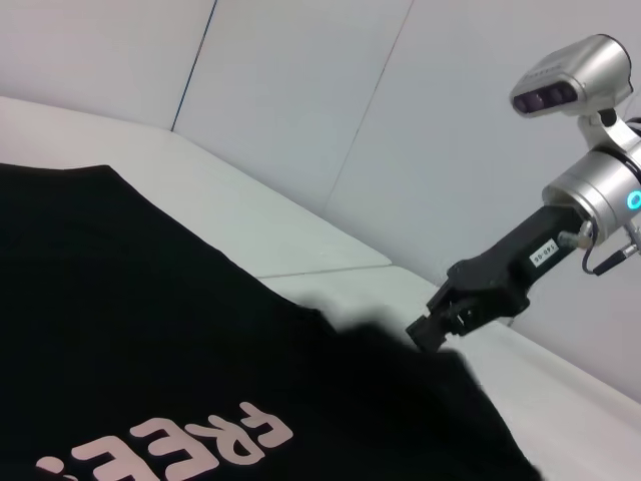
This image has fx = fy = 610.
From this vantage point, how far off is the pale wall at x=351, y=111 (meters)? It's 1.036 meters away.
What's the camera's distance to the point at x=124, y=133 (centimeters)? Maybe 106.3 centimeters.
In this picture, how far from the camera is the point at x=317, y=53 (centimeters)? Close to 106.2 centimeters.
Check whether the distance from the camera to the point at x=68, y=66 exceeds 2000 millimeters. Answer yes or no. no
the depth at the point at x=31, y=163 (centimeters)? I'd estimate 73.2 centimeters.
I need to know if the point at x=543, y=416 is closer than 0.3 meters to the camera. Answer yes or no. no
